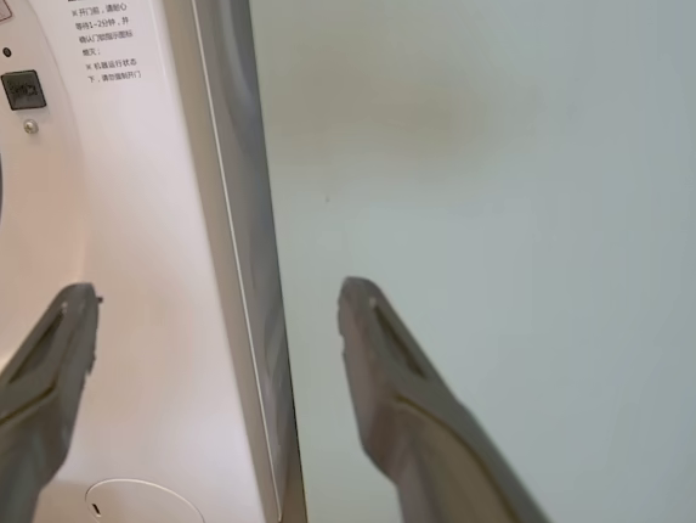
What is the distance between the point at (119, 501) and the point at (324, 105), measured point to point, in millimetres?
About 421 mm apart.
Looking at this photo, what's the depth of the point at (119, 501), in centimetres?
About 52.8 cm.
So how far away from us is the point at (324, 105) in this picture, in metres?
The camera is 0.306 m from the point at (324, 105).
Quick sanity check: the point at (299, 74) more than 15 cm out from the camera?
Yes.
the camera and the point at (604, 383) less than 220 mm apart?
No.
